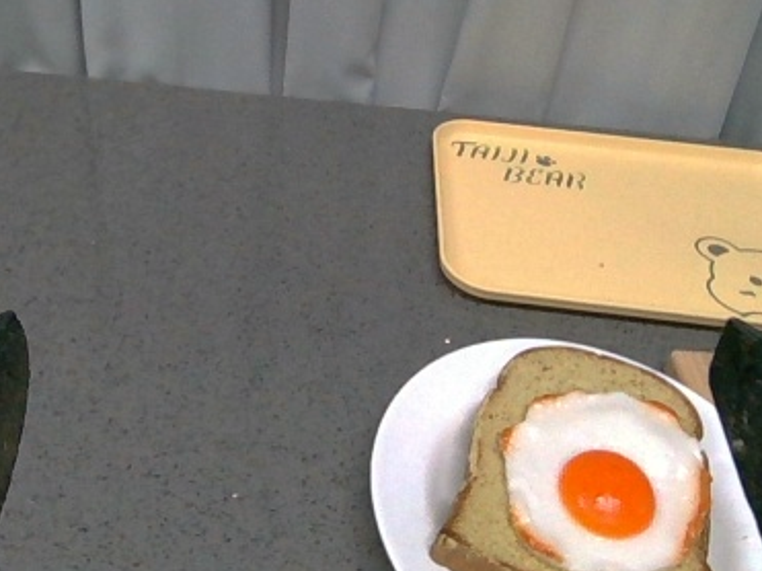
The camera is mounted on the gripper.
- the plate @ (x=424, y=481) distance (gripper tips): 0.31 m
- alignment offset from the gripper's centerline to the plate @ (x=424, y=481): right by 0.05 m and down by 0.24 m
